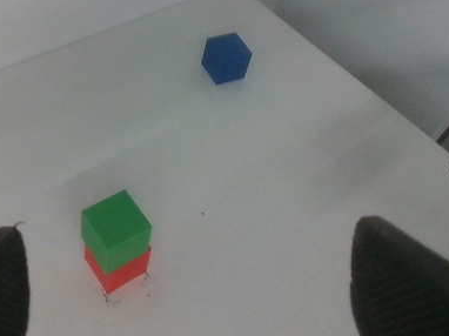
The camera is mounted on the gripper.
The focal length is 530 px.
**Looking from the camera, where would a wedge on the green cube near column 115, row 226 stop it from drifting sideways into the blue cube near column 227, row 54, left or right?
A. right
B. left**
A

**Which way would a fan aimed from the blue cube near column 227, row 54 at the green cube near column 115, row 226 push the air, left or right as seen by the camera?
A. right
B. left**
B

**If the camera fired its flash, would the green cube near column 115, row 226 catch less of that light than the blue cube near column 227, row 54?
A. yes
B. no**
B

